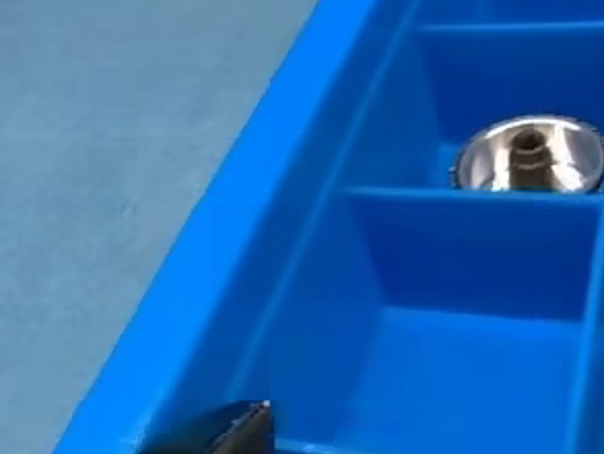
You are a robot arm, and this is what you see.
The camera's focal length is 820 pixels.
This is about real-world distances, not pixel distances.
### How much is the distance from the point at column 308, row 223 to the point at column 225, row 232?
2.2 cm

### Hey, which is nearer the camera, the point at column 295, row 320 or the point at column 110, row 401?
the point at column 110, row 401

### i need the depth for the point at column 225, row 232
15.2 cm

### The point at column 85, row 450 vs the point at column 308, row 223, which is nearer the lens?
the point at column 85, row 450

### How far from the point at column 85, row 450 is the point at column 295, row 320?
4.9 cm

